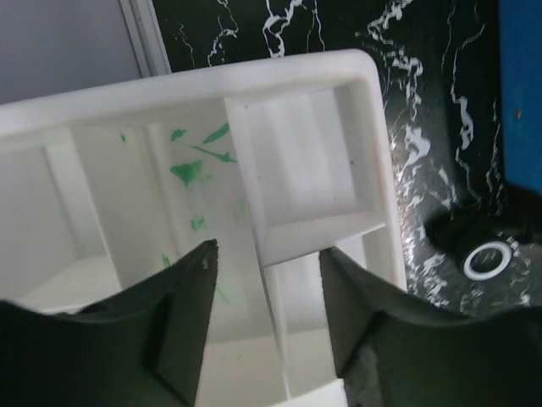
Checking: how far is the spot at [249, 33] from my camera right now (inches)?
13.0

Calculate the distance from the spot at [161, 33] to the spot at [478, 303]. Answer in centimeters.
47.1

